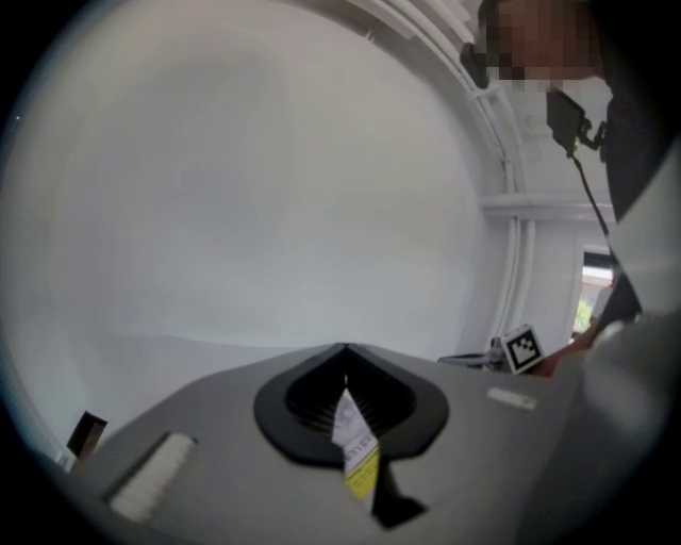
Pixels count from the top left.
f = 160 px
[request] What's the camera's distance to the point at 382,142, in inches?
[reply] Approx. 23.6 in.
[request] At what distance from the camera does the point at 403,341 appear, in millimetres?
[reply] Approx. 863 mm.
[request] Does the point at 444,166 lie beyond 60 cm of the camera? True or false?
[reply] True.
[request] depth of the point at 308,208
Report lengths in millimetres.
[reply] Approx. 529 mm.
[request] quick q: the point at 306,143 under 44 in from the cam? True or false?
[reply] True.
